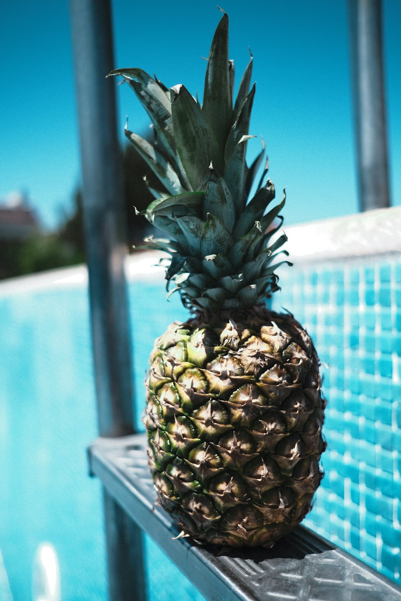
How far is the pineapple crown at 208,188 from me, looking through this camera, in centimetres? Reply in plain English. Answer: Depth: 35.2 cm.
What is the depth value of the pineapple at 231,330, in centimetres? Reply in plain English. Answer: It's about 35.6 cm away.
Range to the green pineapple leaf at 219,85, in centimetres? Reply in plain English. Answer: It's 36.2 cm away.
